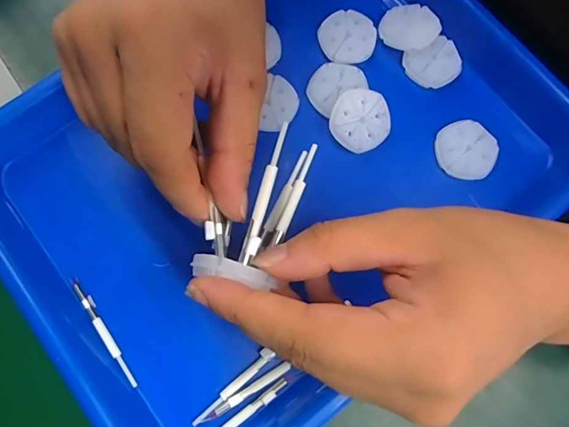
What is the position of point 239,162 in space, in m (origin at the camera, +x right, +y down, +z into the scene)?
(-0.020, -0.022, 0.180)

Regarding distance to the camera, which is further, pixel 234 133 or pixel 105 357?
pixel 105 357

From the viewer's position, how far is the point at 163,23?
0.142m

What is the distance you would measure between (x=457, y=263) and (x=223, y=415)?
153 millimetres

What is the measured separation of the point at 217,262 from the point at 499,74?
250mm

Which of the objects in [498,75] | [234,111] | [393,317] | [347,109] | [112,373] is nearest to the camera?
[393,317]

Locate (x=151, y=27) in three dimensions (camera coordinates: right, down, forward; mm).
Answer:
(-46, -64, 141)

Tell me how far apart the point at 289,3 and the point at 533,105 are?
0.180 metres

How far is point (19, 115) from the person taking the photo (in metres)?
0.240

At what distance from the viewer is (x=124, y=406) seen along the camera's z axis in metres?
0.226

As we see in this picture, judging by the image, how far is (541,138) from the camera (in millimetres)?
291

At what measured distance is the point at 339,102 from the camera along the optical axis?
26.7 cm

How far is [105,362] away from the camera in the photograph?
23.3cm

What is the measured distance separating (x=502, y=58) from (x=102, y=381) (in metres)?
0.329

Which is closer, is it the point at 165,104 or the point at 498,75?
the point at 165,104

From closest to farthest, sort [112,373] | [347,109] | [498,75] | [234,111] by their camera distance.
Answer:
1. [234,111]
2. [112,373]
3. [347,109]
4. [498,75]

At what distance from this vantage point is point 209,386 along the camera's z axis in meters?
0.239

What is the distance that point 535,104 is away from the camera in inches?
11.59

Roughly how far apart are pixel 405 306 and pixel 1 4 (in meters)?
0.333

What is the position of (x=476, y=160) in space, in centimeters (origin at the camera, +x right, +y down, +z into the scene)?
(11.9, -3.4, 27.7)

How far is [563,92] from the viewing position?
0.928 ft

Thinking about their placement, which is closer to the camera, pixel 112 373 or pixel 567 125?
pixel 112 373

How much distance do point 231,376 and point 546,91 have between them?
0.269 m
